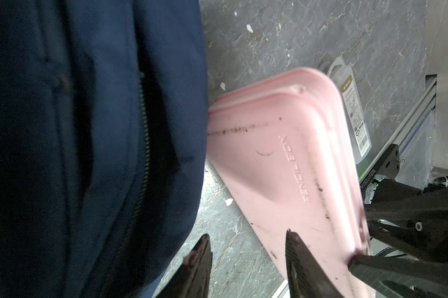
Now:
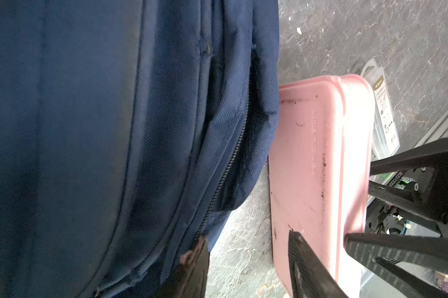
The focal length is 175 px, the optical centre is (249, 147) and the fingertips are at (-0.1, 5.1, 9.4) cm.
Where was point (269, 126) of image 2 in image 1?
[187, 178]
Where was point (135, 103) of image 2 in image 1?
out of view
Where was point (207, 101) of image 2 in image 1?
[80, 159]
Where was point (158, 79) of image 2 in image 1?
out of view
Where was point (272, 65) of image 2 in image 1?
[181, 95]
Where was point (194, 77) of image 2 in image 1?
[48, 125]
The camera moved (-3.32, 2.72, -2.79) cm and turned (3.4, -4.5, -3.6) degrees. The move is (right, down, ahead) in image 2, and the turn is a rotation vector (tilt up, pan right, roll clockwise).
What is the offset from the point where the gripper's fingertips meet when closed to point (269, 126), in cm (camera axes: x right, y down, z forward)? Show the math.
In image 1: (187, 178)
Lens distortion: small
With the camera's turn undone = (187, 178) rotated by (-3.4, 4.5, 3.6) degrees = (199, 184)
Shift in x = 199 - 269 = -70 px
Pixels from centre = 199 - 249 = -50 px
Depth = (focal length * move right - pixels from centre * move ahead) / shift = (175 * (-3.32) - (-50) * (-2.79)) / (-70) = (-581 - 139.5) / (-70) = -720.5 / (-70) = 10.3 cm
Right of the camera = (x - centre x) * depth / focal length = (269 - 249) * 10.3 / 175 = 1.2 cm
Down from the camera = (y - centre y) * depth / focal length = (126 - 147) * 10.3 / 175 = -1.2 cm
From the fingertips = (right, down, depth) - fingertips = (1.2, -1.2, 10.3) - (-0.1, 5.1, 9.4) = (1.3, -6.3, 0.9) cm
Between the fingers? no
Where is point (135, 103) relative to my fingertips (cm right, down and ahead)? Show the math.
In image 1: out of view, so can't triangulate
Depth ≈ 7.6 cm
Right of the camera = (x - centre x) * depth / focal length = (135 - 249) * 7.6 / 175 = -5.0 cm
Down from the camera = (y - centre y) * depth / focal length = (103 - 147) * 7.6 / 175 = -1.9 cm
From the fingertips = (right, down, depth) - fingertips = (-5.0, -1.9, 7.6) - (-0.1, 5.1, 9.4) = (-4.9, -7.0, -1.8) cm
Between the fingers? no
